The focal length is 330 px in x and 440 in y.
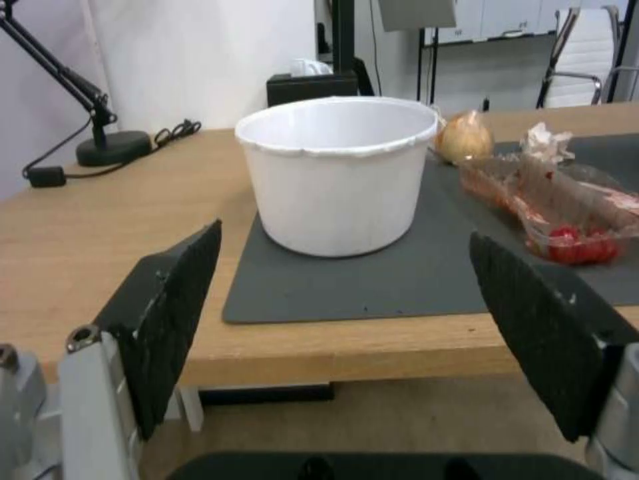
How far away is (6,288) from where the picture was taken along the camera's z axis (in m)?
0.33

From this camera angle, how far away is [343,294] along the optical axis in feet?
0.95

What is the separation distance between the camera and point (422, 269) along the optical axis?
31.2 cm

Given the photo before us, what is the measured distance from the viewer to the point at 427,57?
8.867 ft

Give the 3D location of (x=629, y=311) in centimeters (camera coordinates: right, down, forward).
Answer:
(24.6, 4.2, 25.2)

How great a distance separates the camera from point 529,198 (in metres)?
0.39

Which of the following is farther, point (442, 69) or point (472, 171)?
point (442, 69)

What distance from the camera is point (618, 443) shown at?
6.7 cm

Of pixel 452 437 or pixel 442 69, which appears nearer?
pixel 452 437

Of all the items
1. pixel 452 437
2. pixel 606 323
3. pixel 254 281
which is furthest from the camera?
pixel 452 437

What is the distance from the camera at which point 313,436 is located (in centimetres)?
112.4

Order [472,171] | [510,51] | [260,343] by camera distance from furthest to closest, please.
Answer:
[510,51], [472,171], [260,343]

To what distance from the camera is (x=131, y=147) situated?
0.65m

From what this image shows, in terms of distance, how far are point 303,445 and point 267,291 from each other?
926 millimetres

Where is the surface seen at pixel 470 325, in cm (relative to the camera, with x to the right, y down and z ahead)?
(12.0, 5.0, 25.4)

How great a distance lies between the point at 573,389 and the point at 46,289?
0.42 metres

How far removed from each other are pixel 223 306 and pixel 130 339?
0.734 ft

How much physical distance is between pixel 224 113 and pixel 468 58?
2.68 m

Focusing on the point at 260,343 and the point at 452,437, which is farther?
the point at 452,437

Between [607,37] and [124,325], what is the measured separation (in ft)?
10.29

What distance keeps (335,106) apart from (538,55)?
318.2cm

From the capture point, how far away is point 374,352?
0.805ft

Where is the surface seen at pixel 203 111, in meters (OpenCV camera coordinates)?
(-0.294, -0.249, 0.820)
